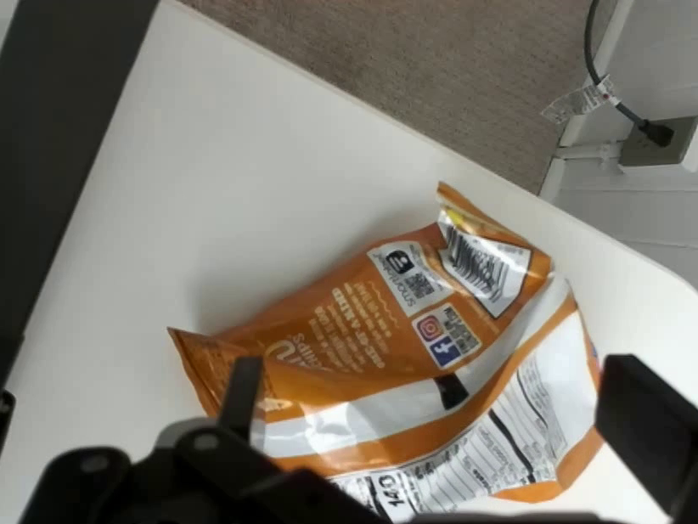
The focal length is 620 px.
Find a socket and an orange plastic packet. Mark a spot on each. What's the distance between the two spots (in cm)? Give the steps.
Socket: at (652, 160), depth ≈ 95.7 cm
Orange plastic packet: at (430, 376), depth ≈ 21.5 cm
Difference in the image plane ≈ 54.1 cm
Depth difference = 95.7 − 21.5 = 74.2 cm
Total distance = √(difference in the image plane² + depth difference²) = √(54.1² + 74.2²) = 91.8 cm
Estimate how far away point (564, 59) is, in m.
1.14
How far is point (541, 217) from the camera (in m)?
0.27
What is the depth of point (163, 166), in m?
0.21
